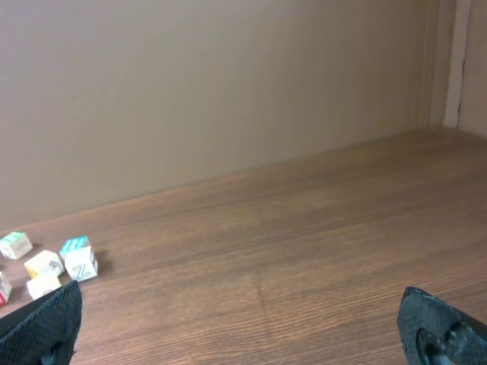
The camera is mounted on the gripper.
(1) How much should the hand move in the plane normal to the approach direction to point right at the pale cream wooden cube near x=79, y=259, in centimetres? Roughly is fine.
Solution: 21 centimetres left, 19 centimetres down
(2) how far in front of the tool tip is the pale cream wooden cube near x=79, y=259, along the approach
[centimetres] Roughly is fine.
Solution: 26 centimetres
